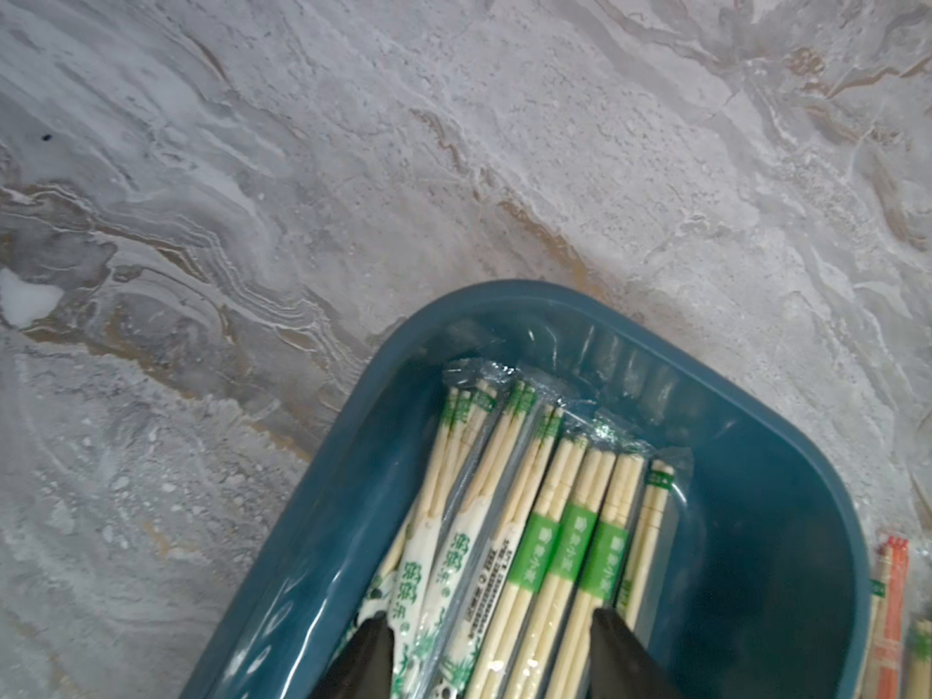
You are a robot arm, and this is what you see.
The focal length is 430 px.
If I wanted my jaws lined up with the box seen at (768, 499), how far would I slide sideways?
9.8 centimeters to the right.
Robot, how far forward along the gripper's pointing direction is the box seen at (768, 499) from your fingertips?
Approx. 5.4 centimeters.
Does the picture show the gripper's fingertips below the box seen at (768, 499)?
Yes.
